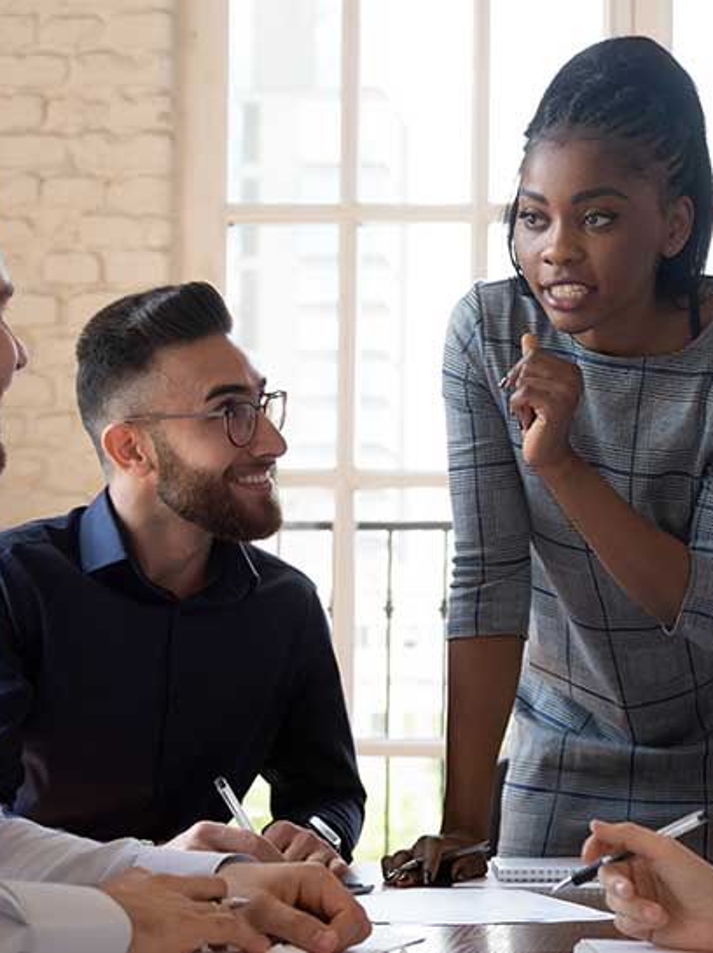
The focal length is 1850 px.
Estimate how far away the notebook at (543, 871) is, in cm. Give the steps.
Edge pixels: (489, 864), (585, 865)
Physical size ≈ 9.8 cm
Size in the image = √((585 − 489)² + (865 − 864)²) = 96 px
Distance from the camera = focal length × physical size ÷ size in the image = 1850 × 9.8 ÷ 96 = 188.9 cm
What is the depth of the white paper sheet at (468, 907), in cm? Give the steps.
Edge pixels: (364, 909), (598, 909)
Physical size ≈ 20.7 cm
Size in the image = 598 − 364 = 234 px
Distance from the camera = focal length × physical size ÷ size in the image = 1850 × 20.7 ÷ 234 = 163.7 cm
